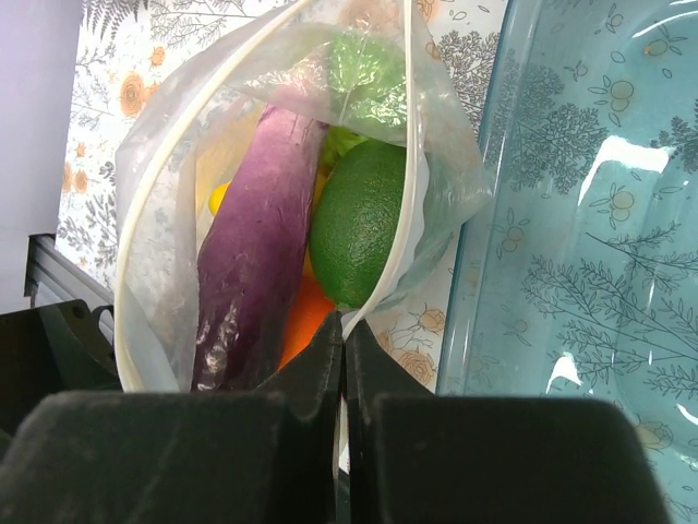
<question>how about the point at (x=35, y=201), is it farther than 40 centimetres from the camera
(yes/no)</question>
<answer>Yes.</answer>
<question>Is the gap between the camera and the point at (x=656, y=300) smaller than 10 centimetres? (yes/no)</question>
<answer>No.</answer>
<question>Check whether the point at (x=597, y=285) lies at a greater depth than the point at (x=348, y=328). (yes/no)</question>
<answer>Yes.</answer>
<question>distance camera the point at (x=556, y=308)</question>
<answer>26.0 centimetres.</answer>
